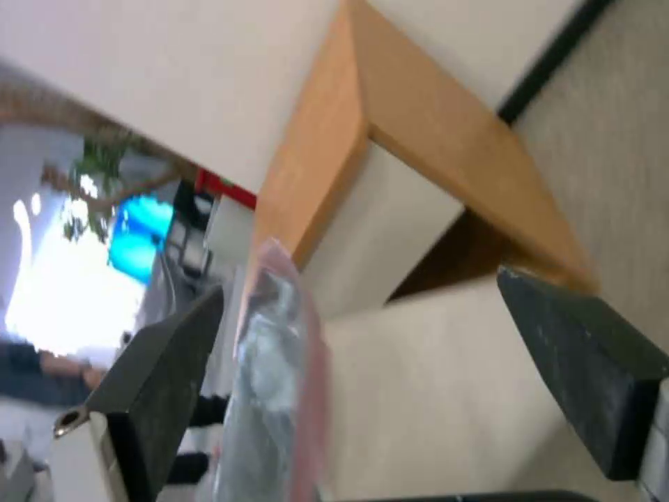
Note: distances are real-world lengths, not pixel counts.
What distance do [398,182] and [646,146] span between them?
42.3 cm

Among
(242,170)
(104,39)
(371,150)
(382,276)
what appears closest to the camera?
(371,150)

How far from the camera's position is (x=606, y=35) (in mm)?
623

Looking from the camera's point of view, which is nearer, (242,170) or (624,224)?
(624,224)

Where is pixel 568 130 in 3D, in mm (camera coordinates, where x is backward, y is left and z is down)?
(-640, -441, -169)

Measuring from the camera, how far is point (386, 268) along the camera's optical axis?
1.681 ft

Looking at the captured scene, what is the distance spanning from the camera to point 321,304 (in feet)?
1.78

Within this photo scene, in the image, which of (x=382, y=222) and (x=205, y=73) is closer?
(x=382, y=222)

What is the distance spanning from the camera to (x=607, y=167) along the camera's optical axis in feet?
1.86

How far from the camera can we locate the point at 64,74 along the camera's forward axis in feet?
2.29

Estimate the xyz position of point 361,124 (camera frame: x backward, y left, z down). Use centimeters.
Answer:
(-37.4, -2.8, -10.3)

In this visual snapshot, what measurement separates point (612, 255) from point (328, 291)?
0.45m

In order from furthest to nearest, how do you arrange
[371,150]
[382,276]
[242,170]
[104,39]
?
1. [242,170]
2. [104,39]
3. [382,276]
4. [371,150]

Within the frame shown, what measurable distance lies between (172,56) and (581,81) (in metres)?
0.80

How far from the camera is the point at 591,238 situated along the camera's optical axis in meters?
0.56

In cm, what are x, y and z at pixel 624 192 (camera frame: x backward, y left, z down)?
(-53.6, -45.8, -6.7)

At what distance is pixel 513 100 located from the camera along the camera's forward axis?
0.75 metres

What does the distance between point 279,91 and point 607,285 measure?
654mm

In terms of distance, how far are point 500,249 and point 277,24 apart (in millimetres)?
533

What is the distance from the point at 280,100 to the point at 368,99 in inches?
15.46

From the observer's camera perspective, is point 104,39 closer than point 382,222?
No

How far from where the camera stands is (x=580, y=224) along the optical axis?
0.58 meters

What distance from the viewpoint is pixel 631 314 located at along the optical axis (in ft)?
1.60
